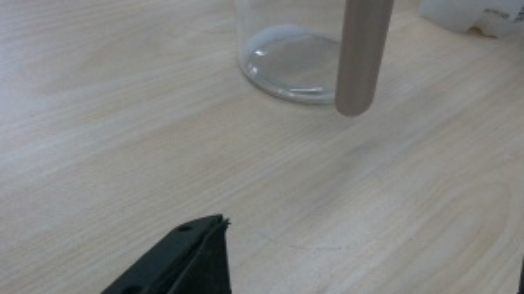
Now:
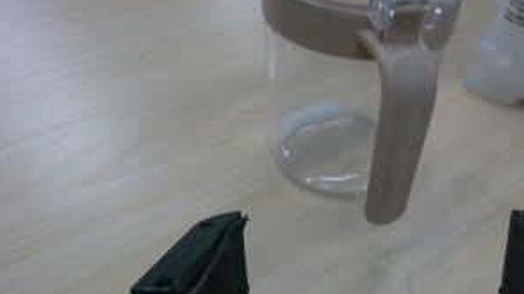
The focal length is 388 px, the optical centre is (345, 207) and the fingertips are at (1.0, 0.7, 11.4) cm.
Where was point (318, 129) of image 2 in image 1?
[284, 44]
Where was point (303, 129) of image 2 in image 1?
[270, 44]
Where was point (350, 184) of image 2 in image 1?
[317, 94]
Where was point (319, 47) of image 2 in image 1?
out of view
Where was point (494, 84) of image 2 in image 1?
[449, 10]
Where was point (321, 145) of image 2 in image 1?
[288, 58]
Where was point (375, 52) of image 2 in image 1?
out of view
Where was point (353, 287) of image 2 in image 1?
[327, 177]
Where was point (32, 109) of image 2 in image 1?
out of view
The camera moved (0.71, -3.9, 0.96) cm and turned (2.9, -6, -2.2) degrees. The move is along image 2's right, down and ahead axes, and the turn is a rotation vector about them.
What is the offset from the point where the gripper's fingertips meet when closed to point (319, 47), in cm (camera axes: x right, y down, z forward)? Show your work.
Match in image 1: out of view, so can't triangulate
Depth by eye ~ 14.3 cm
Right of the camera = (x - centre x) * depth / focal length = (319 - 345) * 14.3 / 388 = -1.0 cm
Down from the camera = (y - centre y) * depth / focal length = (47 - 207) * 14.3 / 388 = -5.9 cm
From the fingertips = (right, down, depth) - fingertips = (-1.0, -5.9, 14.3) - (1.0, 0.7, 11.4) = (-2.0, -6.6, 2.9) cm
Is that point where the fingertips would close? no
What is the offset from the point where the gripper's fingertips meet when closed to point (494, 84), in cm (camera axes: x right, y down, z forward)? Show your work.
Match in image 1: (449, 10)
Lens distortion: small
Without the rotation = (449, 10) rotated by (-2.9, 6, 2.2) degrees = (498, 33)
Shift in y = 33 - 84 = -51 px
Pixels from centre = 33 - 207 = -174 px
Depth = (focal length * move down - pixels from centre * move ahead) / shift = (388 * (-3.9) - (-174) * 0.96) / (-51) = (-1513.2 - (-167.04)) / (-51) = -1346.16 / (-51) = 26.4 cm
Right of the camera = (x - centre x) * depth / focal length = (494 - 345) * 26.4 / 388 = 10.1 cm
Down from the camera = (y - centre y) * depth / focal length = (84 - 207) * 26.4 / 388 = -8.4 cm
From the fingertips = (right, down, depth) - fingertips = (10.1, -8.4, 26.4) - (1.0, 0.7, 11.4) = (9.1, -9.1, 15.0) cm
Is that point where the fingertips would close? no
